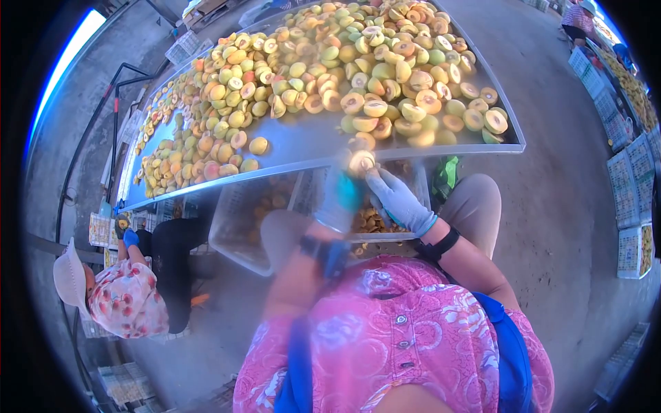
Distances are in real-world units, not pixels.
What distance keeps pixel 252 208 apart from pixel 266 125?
465 mm

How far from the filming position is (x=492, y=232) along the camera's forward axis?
367mm

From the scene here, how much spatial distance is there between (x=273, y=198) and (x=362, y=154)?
2.150ft

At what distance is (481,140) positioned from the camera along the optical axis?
0.445 metres

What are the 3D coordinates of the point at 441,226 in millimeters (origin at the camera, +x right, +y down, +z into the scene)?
(159, 27, 337)

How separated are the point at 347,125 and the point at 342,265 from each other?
0.352 m

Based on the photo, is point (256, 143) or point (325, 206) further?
point (256, 143)

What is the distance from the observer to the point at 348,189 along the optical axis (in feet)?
1.224

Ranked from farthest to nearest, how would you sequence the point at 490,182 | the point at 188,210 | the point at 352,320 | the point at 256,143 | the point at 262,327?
the point at 188,210, the point at 256,143, the point at 490,182, the point at 262,327, the point at 352,320

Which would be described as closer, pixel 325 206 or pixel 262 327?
pixel 262 327

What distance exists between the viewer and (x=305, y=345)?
0.201 metres

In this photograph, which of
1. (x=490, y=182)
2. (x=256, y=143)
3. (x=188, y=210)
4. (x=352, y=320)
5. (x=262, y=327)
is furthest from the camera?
(x=188, y=210)

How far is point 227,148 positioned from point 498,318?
0.784 meters

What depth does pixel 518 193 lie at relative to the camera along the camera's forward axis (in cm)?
71.3

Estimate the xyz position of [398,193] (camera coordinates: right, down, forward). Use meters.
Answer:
(0.084, -0.029, 0.349)

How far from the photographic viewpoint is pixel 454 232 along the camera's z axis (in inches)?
13.13

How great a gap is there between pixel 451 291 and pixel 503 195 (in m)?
0.728

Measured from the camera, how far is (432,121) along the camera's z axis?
455 mm

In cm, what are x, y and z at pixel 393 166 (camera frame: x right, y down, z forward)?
(16.4, -15.8, 74.2)

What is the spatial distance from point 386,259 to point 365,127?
30.1 cm

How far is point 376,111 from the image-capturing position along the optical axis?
47.0 centimetres

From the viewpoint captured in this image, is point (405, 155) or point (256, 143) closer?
point (405, 155)

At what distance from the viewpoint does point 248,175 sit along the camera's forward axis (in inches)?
20.50
